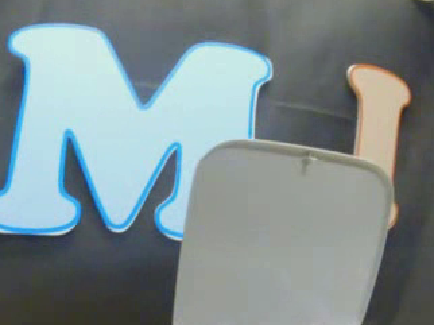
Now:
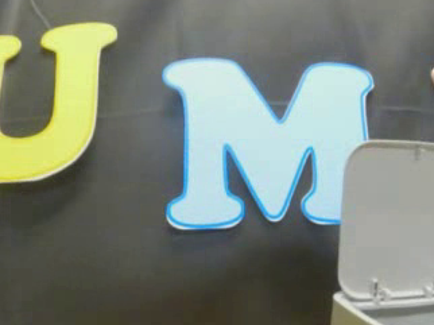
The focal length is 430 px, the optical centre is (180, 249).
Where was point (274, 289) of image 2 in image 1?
[119, 315]
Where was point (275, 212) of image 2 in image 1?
[120, 220]
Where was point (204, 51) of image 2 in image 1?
[68, 17]
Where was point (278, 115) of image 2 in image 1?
[142, 99]
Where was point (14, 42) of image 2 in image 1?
out of view
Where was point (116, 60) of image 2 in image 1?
out of view
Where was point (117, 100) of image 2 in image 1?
out of view
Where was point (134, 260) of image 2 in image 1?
out of view
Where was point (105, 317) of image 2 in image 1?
out of view
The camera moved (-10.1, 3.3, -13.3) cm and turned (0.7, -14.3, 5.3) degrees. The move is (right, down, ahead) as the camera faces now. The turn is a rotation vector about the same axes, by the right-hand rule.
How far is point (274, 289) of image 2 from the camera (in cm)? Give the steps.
Match in image 1: (119, 315)
Lens distortion: too large to triangulate
Depth by eye ≈ 73.7 cm
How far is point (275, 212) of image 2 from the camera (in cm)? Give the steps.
Match in image 1: (120, 220)
Lens distortion: too large to triangulate
Depth by eye ≈ 71.9 cm
